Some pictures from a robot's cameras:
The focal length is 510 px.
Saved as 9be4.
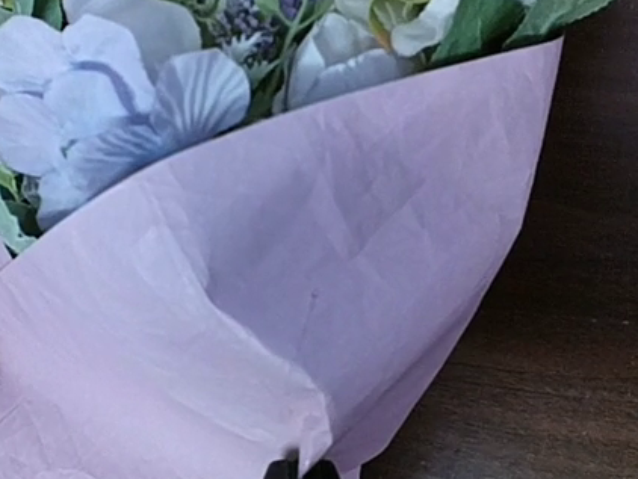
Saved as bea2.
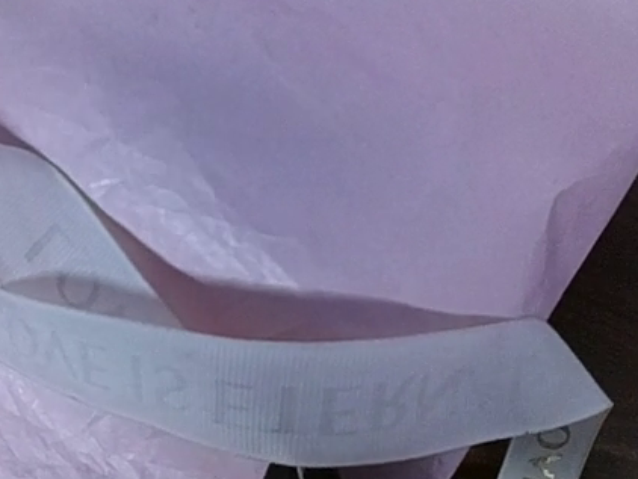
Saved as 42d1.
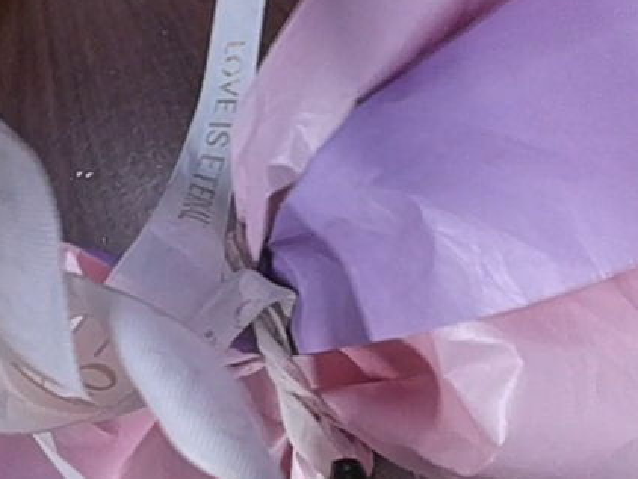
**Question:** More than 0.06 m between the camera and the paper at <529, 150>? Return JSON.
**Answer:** {"result": true}

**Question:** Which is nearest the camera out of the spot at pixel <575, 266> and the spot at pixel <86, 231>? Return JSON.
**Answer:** {"result": "spot at pixel <575, 266>"}

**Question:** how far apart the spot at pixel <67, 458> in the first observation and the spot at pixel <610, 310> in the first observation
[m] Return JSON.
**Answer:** {"result_m": 0.21}

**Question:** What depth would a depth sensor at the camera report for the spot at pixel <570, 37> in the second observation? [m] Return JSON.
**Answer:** {"result_m": 0.13}

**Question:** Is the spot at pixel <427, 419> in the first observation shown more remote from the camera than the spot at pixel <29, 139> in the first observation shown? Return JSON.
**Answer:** {"result": true}

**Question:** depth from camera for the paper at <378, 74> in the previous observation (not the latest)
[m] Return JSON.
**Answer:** {"result_m": 0.13}

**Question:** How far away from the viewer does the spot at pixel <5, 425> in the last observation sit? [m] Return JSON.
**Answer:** {"result_m": 0.07}

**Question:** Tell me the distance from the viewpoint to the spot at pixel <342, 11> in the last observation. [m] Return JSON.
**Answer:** {"result_m": 0.12}

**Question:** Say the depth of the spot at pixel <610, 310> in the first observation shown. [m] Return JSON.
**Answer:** {"result_m": 0.14}

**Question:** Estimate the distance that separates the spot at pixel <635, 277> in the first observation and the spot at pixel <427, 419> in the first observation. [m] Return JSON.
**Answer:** {"result_m": 0.08}

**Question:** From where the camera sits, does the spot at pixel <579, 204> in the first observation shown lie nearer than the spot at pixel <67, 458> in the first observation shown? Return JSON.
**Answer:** {"result": true}

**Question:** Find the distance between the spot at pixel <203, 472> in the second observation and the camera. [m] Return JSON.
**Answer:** {"result_m": 0.10}

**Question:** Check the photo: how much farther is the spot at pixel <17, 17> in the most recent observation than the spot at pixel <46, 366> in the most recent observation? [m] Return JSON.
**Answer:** {"result_m": 0.18}

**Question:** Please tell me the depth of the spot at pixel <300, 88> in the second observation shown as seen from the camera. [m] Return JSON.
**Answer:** {"result_m": 0.13}

